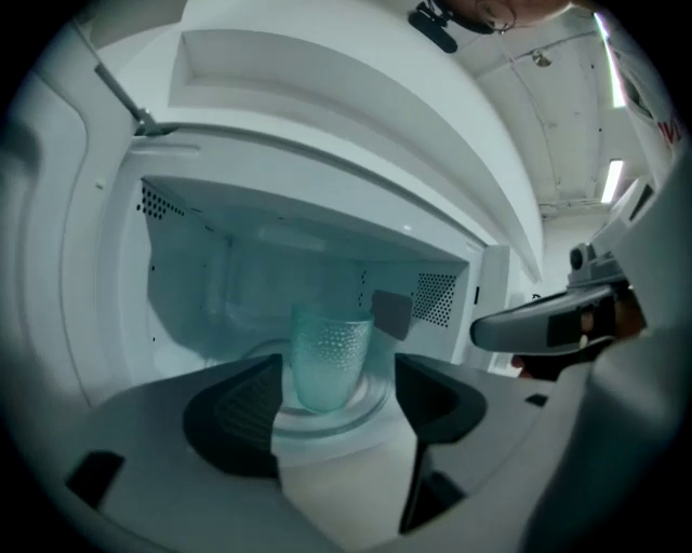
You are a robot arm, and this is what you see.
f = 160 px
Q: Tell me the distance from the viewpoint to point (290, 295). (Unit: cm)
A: Somewhere near 33.8 centimetres.
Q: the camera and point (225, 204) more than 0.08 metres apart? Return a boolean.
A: true
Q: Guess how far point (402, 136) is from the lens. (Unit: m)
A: Roughly 0.488 metres from the viewpoint.
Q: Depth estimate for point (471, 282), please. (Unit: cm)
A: Point (471, 282) sits about 16.4 centimetres away.
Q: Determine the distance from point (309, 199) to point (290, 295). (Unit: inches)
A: About 11.1 inches, straight-line.
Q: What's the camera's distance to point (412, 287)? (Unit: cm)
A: Roughly 22.4 centimetres from the viewpoint.
